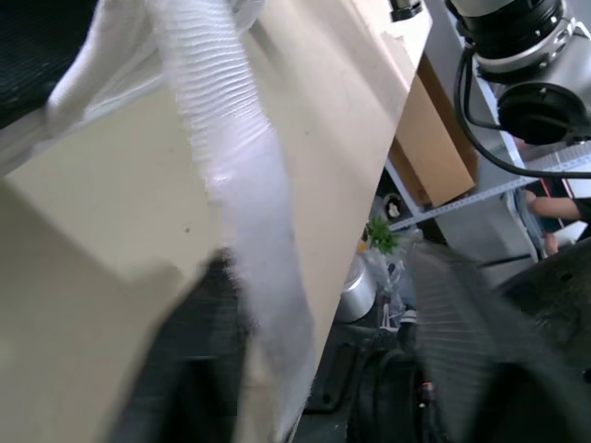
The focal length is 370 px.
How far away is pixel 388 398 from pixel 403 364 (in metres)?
0.028

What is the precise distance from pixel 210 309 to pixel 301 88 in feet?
0.588

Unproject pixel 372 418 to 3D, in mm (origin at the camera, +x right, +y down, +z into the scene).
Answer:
(54, 137, 252)

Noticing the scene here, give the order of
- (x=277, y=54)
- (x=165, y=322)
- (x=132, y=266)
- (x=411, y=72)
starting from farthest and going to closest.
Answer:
(x=411, y=72) > (x=277, y=54) > (x=132, y=266) > (x=165, y=322)

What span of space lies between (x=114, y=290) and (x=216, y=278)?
0.041 m

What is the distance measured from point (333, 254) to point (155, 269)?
10.9cm

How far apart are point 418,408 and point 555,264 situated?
123 mm

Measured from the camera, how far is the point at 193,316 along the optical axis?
0.070 m

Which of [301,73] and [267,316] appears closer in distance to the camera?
[267,316]

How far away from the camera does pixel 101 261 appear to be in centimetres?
10.1

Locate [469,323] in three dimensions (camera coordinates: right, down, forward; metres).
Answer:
(0.032, 0.019, 0.066)

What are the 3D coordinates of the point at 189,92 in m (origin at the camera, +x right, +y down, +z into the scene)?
(-0.018, -0.023, 0.064)

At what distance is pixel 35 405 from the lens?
0.268ft

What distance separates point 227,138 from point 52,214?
0.060m

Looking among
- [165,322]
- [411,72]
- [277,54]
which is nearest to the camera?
[165,322]

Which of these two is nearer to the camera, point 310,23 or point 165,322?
point 165,322

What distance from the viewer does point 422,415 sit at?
0.234 m

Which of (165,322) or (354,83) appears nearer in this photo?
(165,322)

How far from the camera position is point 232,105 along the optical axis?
2.69 inches

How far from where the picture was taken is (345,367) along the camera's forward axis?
0.928 feet

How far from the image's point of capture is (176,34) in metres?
0.061

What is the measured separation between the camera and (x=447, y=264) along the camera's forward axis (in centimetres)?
8.1

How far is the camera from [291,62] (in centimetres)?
22.0
